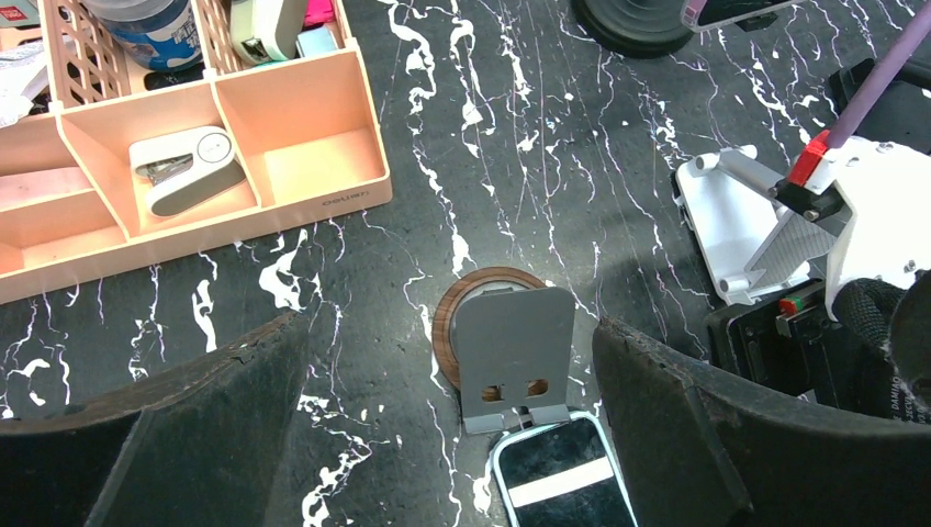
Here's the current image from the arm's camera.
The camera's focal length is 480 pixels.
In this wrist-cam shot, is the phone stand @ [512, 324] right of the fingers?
yes
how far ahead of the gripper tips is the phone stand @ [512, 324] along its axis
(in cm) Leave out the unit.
6.5
